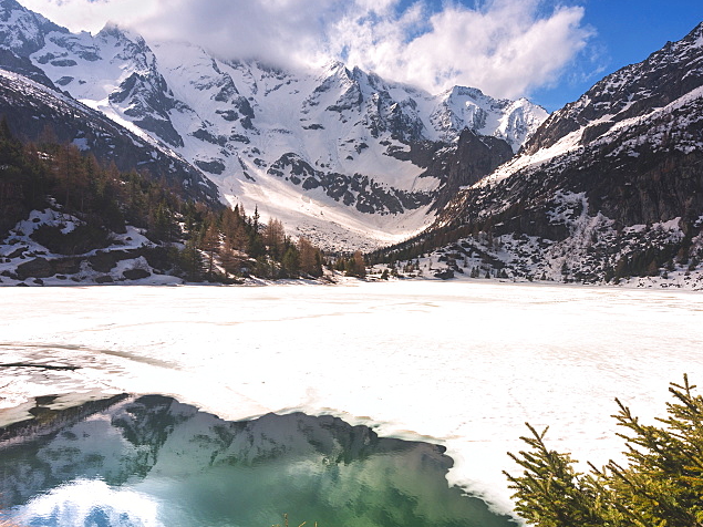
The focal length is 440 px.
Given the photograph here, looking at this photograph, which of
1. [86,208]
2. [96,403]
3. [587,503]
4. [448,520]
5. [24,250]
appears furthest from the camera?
[86,208]

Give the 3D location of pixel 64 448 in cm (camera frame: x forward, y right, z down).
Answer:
(1063, -617, 419)

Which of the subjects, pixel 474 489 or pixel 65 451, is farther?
pixel 65 451

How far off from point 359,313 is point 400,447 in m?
19.7

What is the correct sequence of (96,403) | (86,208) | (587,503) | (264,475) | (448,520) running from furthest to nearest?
1. (86,208)
2. (96,403)
3. (264,475)
4. (448,520)
5. (587,503)

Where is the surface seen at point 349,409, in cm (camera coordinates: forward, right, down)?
(1167, 6, 395)

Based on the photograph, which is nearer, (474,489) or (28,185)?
(474,489)

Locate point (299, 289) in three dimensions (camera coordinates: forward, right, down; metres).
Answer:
(61.24, -6.17, 3.80)

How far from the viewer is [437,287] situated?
6963cm

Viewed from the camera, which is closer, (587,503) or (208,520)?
(587,503)

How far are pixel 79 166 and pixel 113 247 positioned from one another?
54.6ft

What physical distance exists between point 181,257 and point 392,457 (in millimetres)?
68594

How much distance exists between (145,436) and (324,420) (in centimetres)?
419

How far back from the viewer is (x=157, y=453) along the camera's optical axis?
10234mm

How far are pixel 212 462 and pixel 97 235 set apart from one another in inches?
2651

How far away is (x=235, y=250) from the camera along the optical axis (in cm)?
8491

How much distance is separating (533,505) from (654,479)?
1.10 metres

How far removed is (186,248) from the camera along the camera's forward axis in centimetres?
7523

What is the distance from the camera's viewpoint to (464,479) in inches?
317

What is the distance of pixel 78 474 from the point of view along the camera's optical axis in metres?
9.51

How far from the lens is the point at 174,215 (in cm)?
8791

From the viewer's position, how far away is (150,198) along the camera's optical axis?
289ft

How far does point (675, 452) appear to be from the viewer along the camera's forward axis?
3171 millimetres
